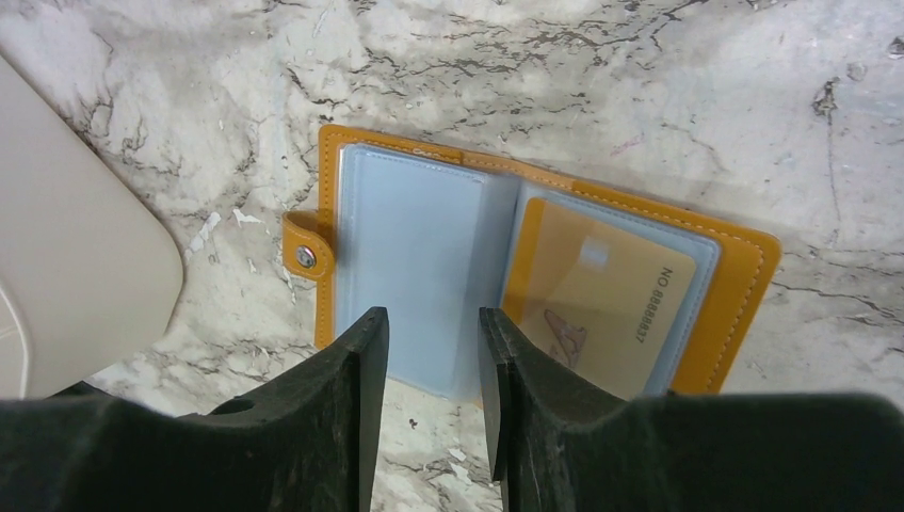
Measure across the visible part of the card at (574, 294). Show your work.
Actual size ~ 5.2 cm
Edges: (510, 269), (667, 331)
Size in pixels = sqrt((667 - 510)**2 + (331 - 269)**2) = 169 px
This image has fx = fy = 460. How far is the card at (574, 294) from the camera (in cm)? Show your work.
Distance from the camera = focal length * actual size / size in pixels = 460 * 5.2 / 169 = 14.2 cm
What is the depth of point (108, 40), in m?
0.231
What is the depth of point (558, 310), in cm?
15.2
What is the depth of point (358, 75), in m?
0.176
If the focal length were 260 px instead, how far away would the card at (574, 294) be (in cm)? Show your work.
Distance from the camera = focal length * actual size / size in pixels = 260 * 5.2 / 169 = 8.0 cm
